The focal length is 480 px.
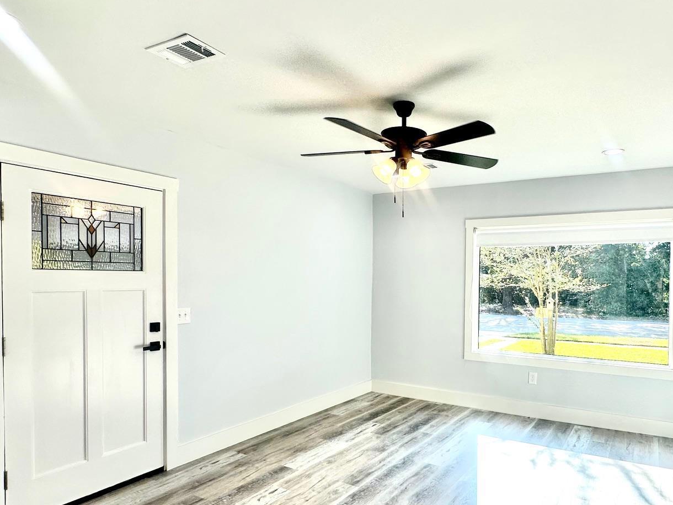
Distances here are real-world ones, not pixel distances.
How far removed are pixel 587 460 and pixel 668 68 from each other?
2780mm

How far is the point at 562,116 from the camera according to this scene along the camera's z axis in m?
2.83

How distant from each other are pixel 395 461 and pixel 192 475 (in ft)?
4.74

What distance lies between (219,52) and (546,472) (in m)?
3.32

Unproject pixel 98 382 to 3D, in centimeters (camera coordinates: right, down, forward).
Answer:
(-147, 84, 328)

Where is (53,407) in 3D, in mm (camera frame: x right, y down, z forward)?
(-1618, 920, 3066)

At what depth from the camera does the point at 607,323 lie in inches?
167

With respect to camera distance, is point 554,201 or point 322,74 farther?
point 554,201

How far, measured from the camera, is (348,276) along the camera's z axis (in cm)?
539

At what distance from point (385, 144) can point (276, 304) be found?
2.20m

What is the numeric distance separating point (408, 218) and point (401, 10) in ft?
12.0

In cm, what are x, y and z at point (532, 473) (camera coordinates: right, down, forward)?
(142, 159, 317)

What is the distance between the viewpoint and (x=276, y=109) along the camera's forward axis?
3.08 m

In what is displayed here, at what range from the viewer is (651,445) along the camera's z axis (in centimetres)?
356

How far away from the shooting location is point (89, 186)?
10.9 ft

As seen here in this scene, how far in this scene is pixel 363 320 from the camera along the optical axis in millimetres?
5576

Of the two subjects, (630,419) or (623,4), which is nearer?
(623,4)

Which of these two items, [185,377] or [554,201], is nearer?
[185,377]

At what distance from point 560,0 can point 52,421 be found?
11.1ft

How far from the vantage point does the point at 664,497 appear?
2688mm

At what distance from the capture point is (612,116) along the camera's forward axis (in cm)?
278

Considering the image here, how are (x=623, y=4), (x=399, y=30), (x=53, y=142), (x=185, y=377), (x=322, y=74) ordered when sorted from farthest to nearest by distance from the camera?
1. (x=185, y=377)
2. (x=53, y=142)
3. (x=322, y=74)
4. (x=399, y=30)
5. (x=623, y=4)

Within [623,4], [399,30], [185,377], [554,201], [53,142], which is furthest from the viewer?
[554,201]
